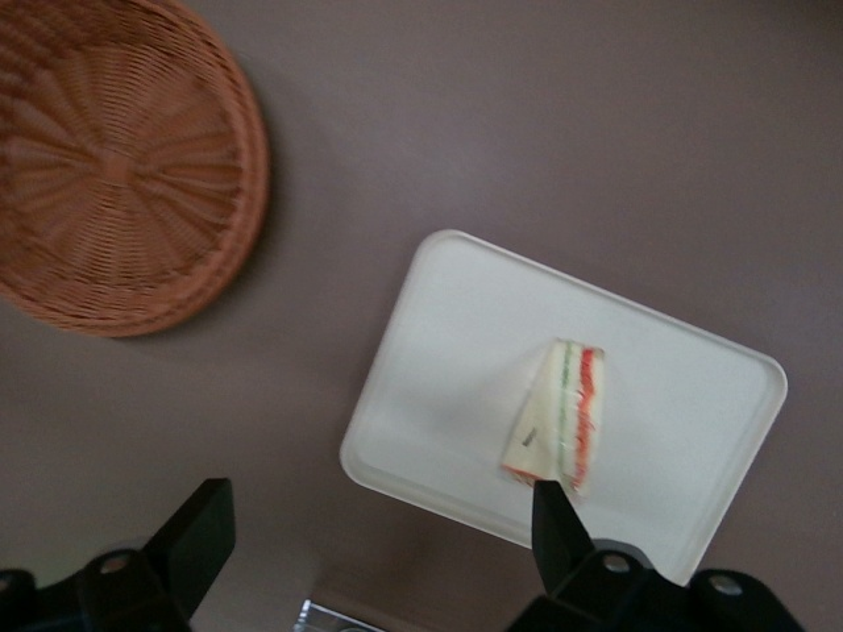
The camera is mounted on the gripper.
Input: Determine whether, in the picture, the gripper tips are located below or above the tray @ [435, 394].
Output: below
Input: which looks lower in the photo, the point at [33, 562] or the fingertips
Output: the point at [33, 562]
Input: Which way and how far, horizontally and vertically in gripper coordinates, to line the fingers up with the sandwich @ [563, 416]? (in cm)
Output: right 14.8 cm and down 9.4 cm
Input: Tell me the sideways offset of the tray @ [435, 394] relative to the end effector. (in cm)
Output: right 2.4 cm
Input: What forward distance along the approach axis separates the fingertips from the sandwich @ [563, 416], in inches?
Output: ~12.7 in
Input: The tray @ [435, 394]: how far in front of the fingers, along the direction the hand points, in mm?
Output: ~331 mm
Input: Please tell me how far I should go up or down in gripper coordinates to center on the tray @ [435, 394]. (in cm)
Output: down 7.3 cm
